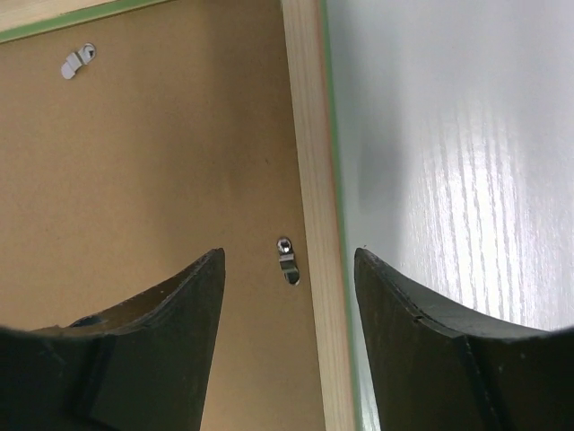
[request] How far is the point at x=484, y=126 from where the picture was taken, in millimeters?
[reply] 163 millimeters
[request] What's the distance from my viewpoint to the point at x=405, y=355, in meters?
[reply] 0.082 meters
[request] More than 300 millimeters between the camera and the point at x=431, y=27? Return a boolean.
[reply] False
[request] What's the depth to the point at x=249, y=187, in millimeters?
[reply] 188 millimeters
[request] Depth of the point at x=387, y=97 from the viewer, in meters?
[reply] 0.170 meters
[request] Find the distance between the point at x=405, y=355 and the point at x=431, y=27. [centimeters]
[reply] 14.7 centimeters
